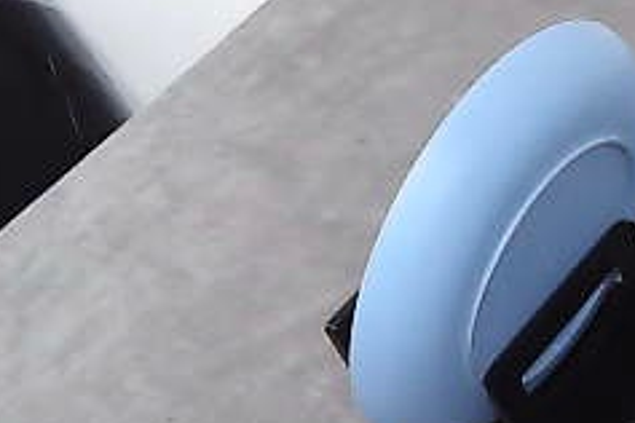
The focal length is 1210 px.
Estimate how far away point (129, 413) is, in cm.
72.4
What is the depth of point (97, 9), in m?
1.724
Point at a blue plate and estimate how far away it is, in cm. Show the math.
Location: (534, 164)
Endpoints: (364, 416), (627, 47)
Size in pixels = sqrt((627 - 364)^2 + (416 - 47)^2) = 453 px
Physical size: about 18.6 cm
Depth = focal length * physical size / size in pixels = 1210 * 18.6 / 453 = 49.7 cm
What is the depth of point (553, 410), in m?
0.555
